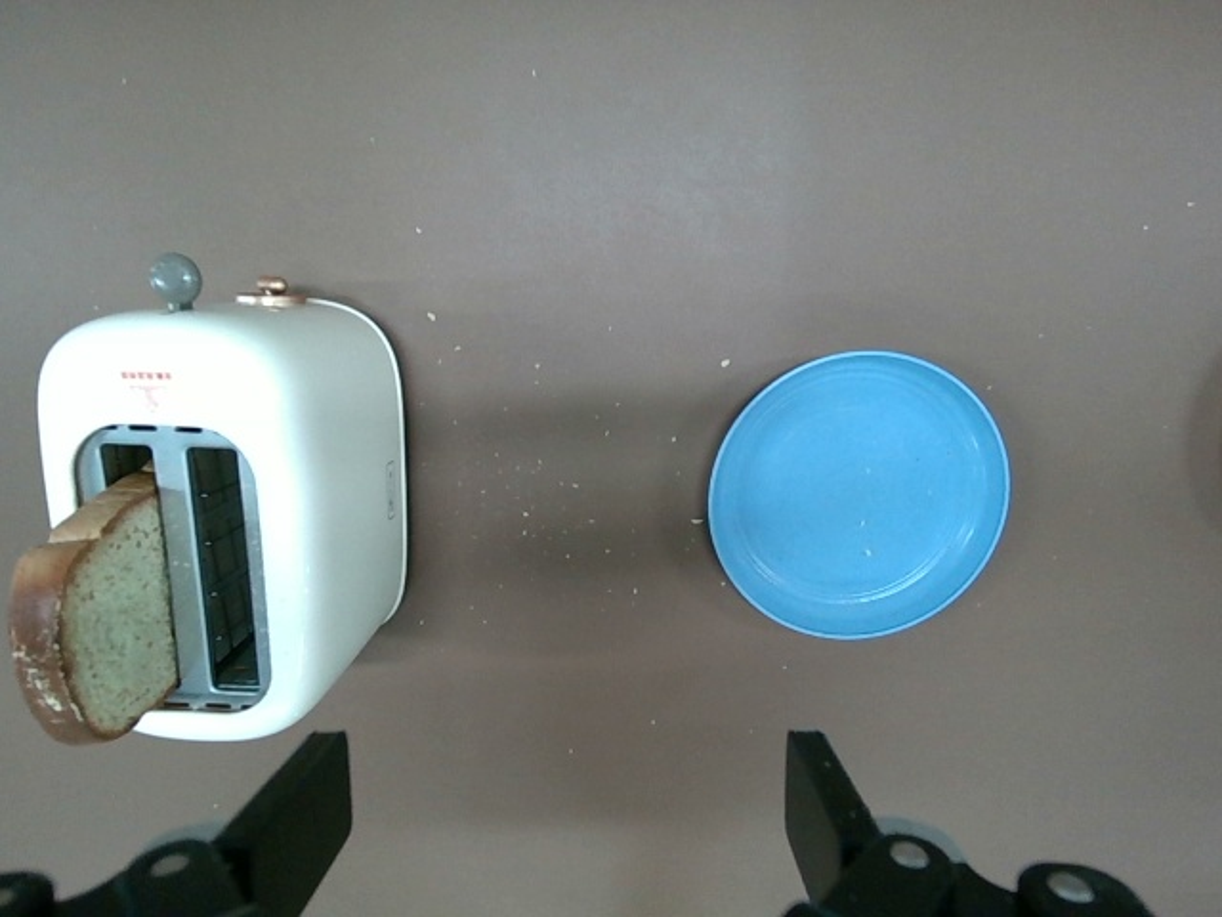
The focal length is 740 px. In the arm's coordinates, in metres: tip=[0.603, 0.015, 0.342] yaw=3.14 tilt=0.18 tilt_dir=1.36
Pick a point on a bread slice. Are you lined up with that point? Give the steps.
Bread slice: pixel (90, 619)
Spot straight below the gripper: (620, 420)
Error right in the image ≈ -0.222 m
Error up in the image ≈ -0.038 m
Image right, in the arm's axes = (cos(yaw), sin(yaw)) = (cos(3.14), sin(3.14)) = (-1.000, 0.002)
Image up, in the arm's axes = (-sin(yaw), cos(yaw)) = (-0.002, -1.000)
Move = error right · image right + error up · image up = -0.222 · (-1.000, 0.002) + (-0.038) · (-0.002, -1.000) = (0.222, 0.038) m
Goal = tip + move = (0.603, 0.015) + (0.222, 0.038) = (0.825, 0.053) m
Length of the move = √(0.222² + 0.038²) = 0.225 m
Lined up (within 0.02 m)? 0.225 ≥ 0.02, so no
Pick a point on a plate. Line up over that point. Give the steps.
Plate: pixel (860, 491)
Spot straight below the gripper: (620, 420)
Error right in the image ≈ 0.163 m
Error up in the image ≈ -0.051 m
Image right, in the arm's axes = (cos(yaw), sin(yaw)) = (cos(3.14), sin(3.14)) = (-1.000, 0.002)
Image up, in the arm's axes = (-sin(yaw), cos(yaw)) = (-0.002, -1.000)
Move = error right · image right + error up · image up = 0.163 · (-1.000, 0.002) + (-0.051) · (-0.002, -1.000) = (-0.163, 0.051) m
Goal = tip + move = (0.603, 0.015) + (-0.163, 0.051) = (0.440, 0.066) m
Length of the move = √((-0.163)² + 0.051²) = 0.171 m
Lined up to begin with (within 0.02 m)? 0.171 ≥ 0.02, so no
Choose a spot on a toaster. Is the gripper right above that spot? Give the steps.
Toaster: pixel (260, 400)
Spot straight below the gripper: (620, 420)
Error right in the image ≈ -0.162 m
Error up in the image ≈ 0.046 m
Image right, in the arm's axes = (cos(yaw), sin(yaw)) = (cos(3.14), sin(3.14)) = (-1.000, 0.002)
Image up, in the arm's axes = (-sin(yaw), cos(yaw)) = (-0.002, -1.000)
Move = error right · image right + error up · image up = -0.162 · (-1.000, 0.002) + 0.046 · (-0.002, -1.000) = (0.162, -0.046) m
Goal = tip + move = (0.603, 0.015) + (0.162, -0.046) = (0.765, -0.031) m
Length of the move = √(0.162² + (-0.046)²) = 0.168 m
Lined up (within 0.02 m)? 0.168 ≥ 0.02, so no
